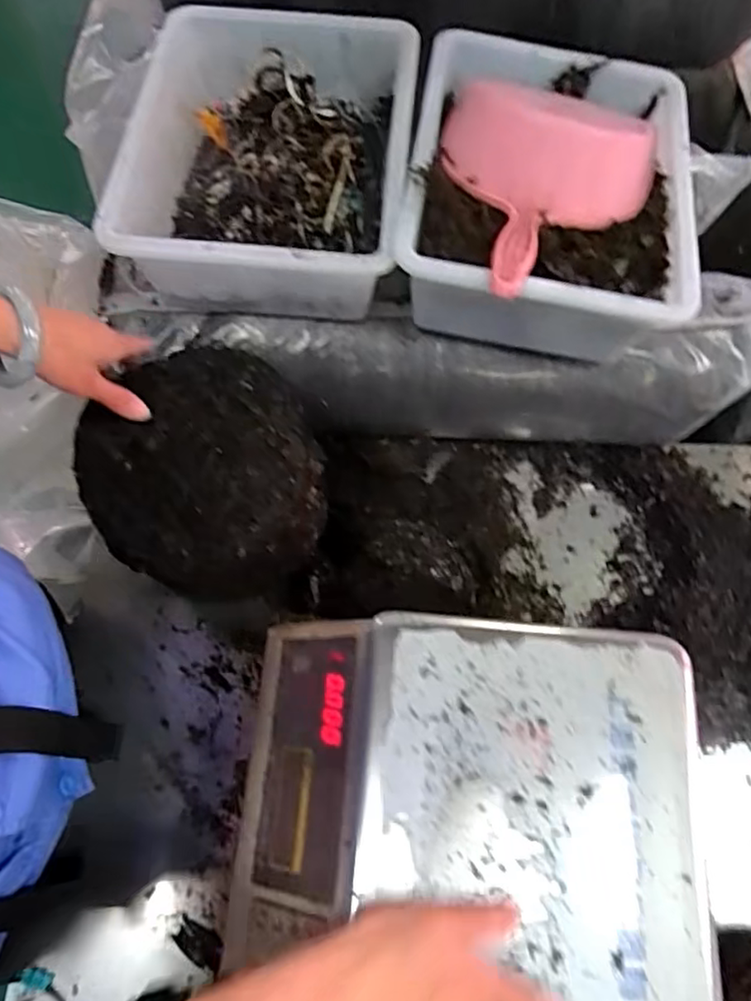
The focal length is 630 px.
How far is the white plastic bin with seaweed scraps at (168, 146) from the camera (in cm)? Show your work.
Edges: (100, 192), (404, 192)
Physical size ≈ 32.6 cm
Size in the image = 404 − 100 = 304 px
Depth = focal length × physical size / size in the image = 630 × 32.6 / 304 = 67.6 cm
